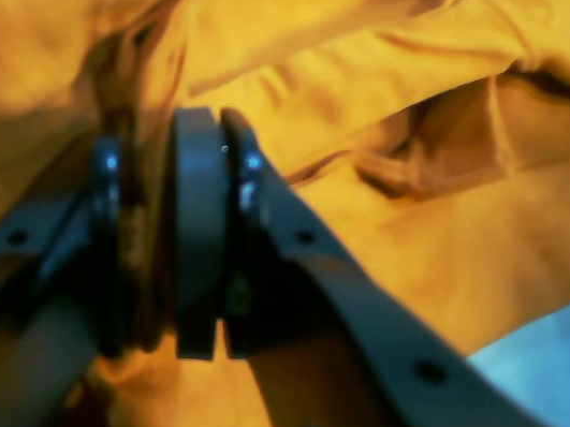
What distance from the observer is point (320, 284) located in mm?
76

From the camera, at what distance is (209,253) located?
3.67 inches

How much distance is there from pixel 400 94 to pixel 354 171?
0.02 m

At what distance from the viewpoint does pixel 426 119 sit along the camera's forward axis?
0.19 m

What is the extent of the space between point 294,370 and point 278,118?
0.255ft

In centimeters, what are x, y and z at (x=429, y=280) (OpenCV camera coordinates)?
(4.5, 2.1, 20.5)

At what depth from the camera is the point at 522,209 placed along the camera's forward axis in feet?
0.72

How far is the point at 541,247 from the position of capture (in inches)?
8.83

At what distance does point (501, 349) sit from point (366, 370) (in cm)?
18.5

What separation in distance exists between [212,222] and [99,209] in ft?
0.06

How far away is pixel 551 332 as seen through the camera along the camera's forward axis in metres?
0.25

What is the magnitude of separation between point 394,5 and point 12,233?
0.464 ft

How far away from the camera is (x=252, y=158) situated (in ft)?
0.32

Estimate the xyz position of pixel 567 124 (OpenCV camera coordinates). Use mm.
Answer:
(92, -30, 215)

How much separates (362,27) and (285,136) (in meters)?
0.05

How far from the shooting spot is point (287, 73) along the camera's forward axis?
146 millimetres

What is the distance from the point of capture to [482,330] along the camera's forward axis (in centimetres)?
21.8

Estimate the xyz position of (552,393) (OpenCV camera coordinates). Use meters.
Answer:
(0.099, 0.068, 0.251)

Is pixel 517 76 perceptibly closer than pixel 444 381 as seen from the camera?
No
